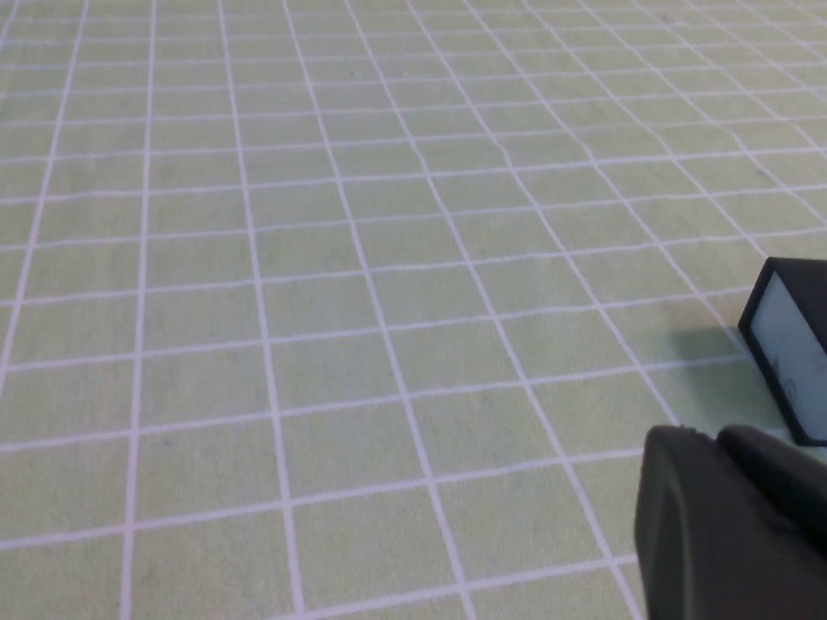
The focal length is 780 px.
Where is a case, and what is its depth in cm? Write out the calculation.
Position in the image: (791, 351)
Edges: (782, 258), (782, 416)
Span in the image = 416 - 258 = 158 px
True span: about 6.0 cm
Distance from the camera = focal length * true span / span in the image = 780 * 6.0 / 158 = 29.6 cm
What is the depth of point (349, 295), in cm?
32.8
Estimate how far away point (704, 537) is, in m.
0.079
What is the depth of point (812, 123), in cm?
47.1
